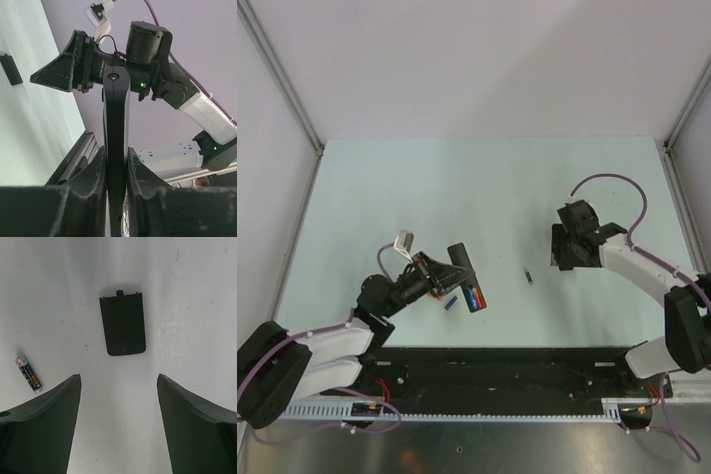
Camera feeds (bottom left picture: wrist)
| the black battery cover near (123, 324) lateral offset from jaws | right: 4 mm |
